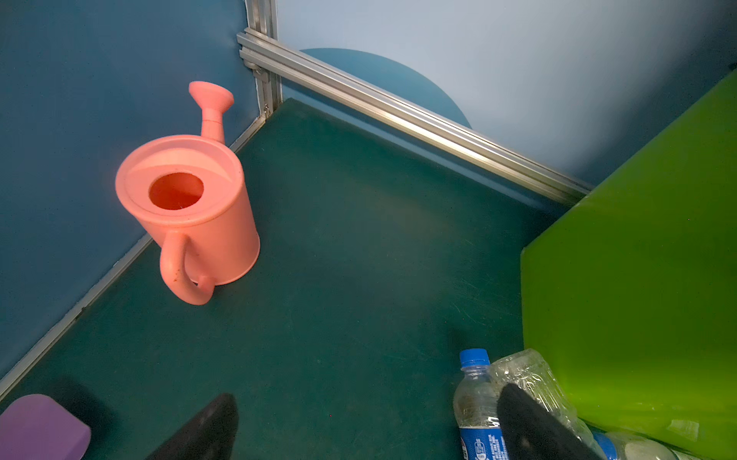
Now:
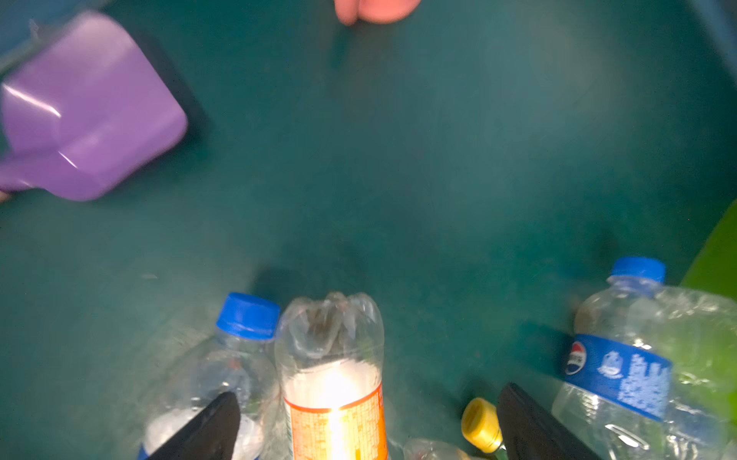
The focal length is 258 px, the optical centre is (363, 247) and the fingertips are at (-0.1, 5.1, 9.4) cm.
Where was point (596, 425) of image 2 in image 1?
out of view
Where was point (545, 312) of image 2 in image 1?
[429, 419]
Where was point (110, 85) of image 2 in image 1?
[30, 437]
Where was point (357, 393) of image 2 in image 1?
out of view
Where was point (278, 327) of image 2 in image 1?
out of view
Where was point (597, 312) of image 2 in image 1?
[463, 400]
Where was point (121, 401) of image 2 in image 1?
out of view
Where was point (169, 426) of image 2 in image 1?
out of view
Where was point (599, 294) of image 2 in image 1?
[461, 383]
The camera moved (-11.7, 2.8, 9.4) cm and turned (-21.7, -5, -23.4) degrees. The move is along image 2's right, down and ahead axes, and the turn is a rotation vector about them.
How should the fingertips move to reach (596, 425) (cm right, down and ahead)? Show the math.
Same point in image 1: out of view, so can't triangulate
Depth by eye ≈ 19.3 cm
Right of the camera ≈ 17.6 cm
Down from the camera ≈ 12.5 cm
Offset = (right, down, depth) − fingertips = (17.6, 12.5, 19.3) − (-0.1, 5.1, 9.4) = (17.7, 7.4, 9.9) cm
Between the fingers? no
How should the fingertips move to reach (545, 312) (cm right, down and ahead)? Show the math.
Same point in image 1: (429, 419)
Lens distortion: small
With the camera's turn undone = (429, 419) rotated by (21.7, 5, 23.4) degrees = (395, 319)
Shift in x = 395 − 545 = -150 px
Pixels from centre = 395 − 363 = 32 px
Depth = (focal length × move right − pixels from centre × move ahead) ÷ shift = (258 × (-11.7) − 32 × 9.4) ÷ (-150) = (-3018.6 − 300.8) ÷ (-150) = -3319.4 ÷ (-150) = 22.1 cm
Right of the camera ≈ 15.6 cm
Down from the camera ≈ 5.2 cm
Offset = (right, down, depth) − fingertips = (15.6, 5.2, 22.1) − (-0.1, 5.1, 9.4) = (15.7, 0.1, 12.7) cm
Between the fingers? no
